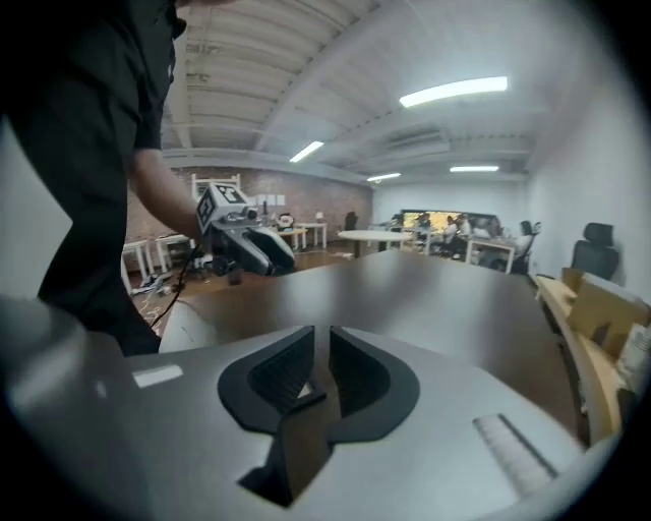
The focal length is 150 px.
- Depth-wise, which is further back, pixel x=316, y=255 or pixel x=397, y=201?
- Probably pixel x=397, y=201.
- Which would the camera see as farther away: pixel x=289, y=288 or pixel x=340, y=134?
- Pixel x=340, y=134 is the more distant one.
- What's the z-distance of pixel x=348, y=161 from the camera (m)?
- Around 4.22 m.
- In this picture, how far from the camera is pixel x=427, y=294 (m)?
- About 0.39 m.
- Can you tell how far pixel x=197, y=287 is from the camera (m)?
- It's 1.89 m away.
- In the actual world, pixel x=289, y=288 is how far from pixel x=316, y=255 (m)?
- Best guess: 3.31 m.
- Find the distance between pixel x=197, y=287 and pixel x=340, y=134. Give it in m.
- Straight line: 4.09 m.
